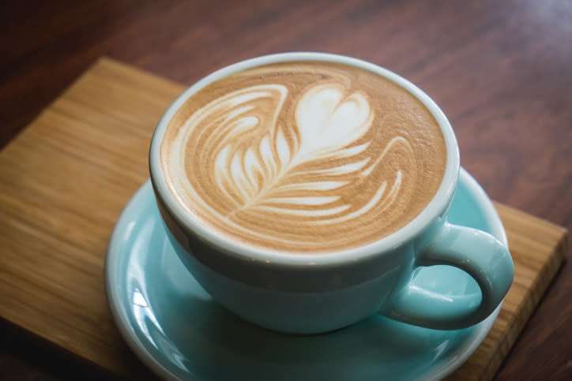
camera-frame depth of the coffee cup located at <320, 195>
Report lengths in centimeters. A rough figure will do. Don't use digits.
Thirty-one centimetres.

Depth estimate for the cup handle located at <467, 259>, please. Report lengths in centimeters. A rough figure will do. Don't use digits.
Thirty centimetres.

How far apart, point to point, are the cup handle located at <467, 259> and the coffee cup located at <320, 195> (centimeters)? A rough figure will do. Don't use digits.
Five centimetres.

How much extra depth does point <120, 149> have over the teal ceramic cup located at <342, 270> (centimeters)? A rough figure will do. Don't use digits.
Twelve centimetres.

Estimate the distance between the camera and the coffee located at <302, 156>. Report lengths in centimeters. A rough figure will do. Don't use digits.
Thirty-two centimetres.

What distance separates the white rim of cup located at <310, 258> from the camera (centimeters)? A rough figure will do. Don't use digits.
Twenty-nine centimetres.

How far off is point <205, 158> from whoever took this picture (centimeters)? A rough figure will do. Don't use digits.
Thirty-two centimetres.

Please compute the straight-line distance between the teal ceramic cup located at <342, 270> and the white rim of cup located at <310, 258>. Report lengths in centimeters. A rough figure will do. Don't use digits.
One centimetre.

